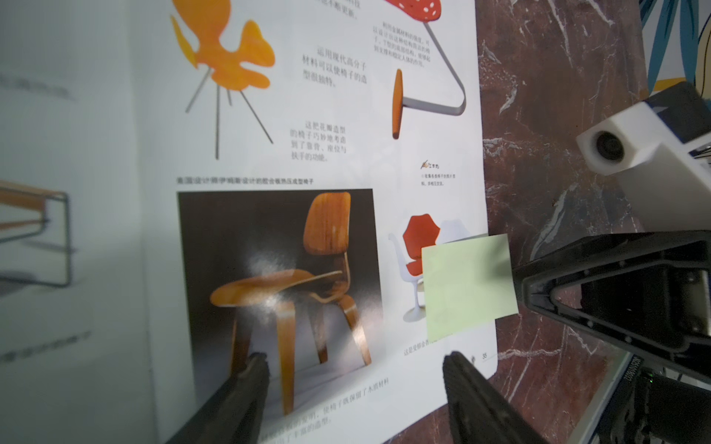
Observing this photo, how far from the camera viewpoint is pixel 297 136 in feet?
0.348

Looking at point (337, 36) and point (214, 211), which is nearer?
point (214, 211)

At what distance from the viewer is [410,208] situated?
137 millimetres

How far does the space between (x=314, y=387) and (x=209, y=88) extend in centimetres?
11.9

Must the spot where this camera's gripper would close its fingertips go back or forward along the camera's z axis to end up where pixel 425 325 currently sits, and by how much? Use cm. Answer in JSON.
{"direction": "forward", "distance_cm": 4.5}

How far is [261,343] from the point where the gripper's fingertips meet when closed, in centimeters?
3.7

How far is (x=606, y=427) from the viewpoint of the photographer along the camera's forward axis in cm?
25.0

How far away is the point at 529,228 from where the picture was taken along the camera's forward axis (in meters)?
0.201

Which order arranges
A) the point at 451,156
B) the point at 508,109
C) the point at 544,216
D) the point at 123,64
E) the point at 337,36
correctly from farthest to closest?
1. the point at 544,216
2. the point at 508,109
3. the point at 451,156
4. the point at 337,36
5. the point at 123,64

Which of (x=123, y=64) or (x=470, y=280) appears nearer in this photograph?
(x=123, y=64)

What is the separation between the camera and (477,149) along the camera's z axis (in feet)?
0.556

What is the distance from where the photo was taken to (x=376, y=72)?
0.419 ft

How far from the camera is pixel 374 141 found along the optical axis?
0.414ft

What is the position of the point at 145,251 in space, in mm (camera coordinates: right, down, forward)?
(-68, 9, 80)

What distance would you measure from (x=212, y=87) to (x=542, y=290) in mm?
189

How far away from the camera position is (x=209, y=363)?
8.8 centimetres

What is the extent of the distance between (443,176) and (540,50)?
0.173 metres

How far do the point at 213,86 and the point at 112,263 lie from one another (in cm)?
6.4

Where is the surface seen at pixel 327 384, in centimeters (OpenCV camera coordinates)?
(-1.2, 6.8, 11.0)

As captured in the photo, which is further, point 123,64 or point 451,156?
point 451,156

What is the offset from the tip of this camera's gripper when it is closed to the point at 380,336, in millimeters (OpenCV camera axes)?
(13, 4, 30)

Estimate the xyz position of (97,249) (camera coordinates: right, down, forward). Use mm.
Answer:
(-78, 8, 75)

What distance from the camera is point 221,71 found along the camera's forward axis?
3.63 inches

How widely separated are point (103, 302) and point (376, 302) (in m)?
0.101

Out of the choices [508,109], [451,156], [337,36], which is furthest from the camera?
[508,109]

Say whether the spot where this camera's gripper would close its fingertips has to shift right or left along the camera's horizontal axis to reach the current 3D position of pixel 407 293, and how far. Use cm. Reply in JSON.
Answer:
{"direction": "right", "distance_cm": 2.8}

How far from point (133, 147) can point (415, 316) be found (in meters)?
0.139
